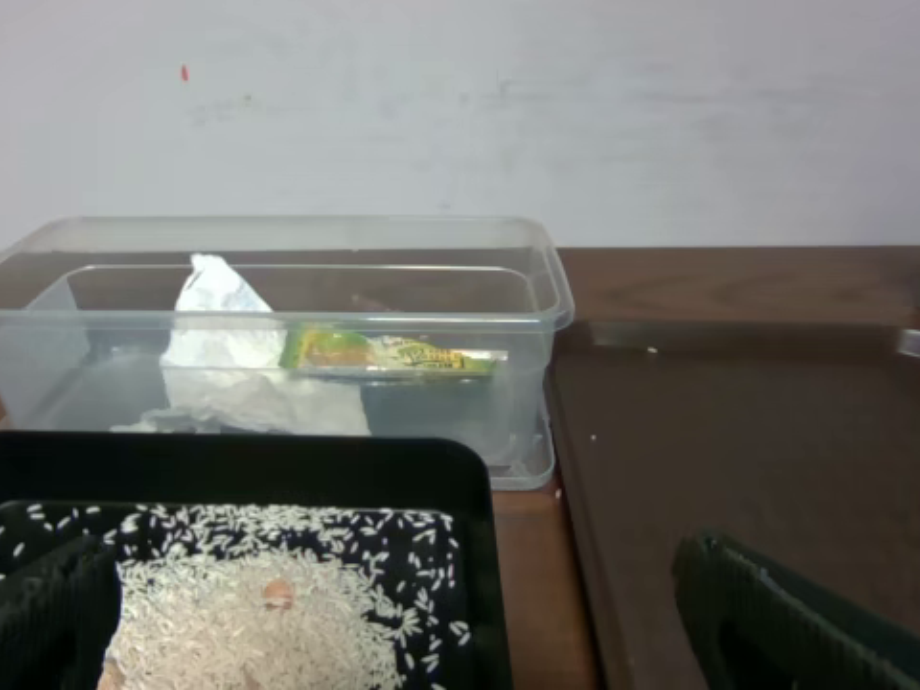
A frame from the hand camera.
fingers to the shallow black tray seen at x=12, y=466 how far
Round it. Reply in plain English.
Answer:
The Euclidean distance from the gripper fingertips to the shallow black tray seen at x=12, y=466 is 31 centimetres.
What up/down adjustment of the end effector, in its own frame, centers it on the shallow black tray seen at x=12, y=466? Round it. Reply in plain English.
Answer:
The gripper's vertical error to the shallow black tray seen at x=12, y=466, expressed in its own frame, is 13 centimetres down.
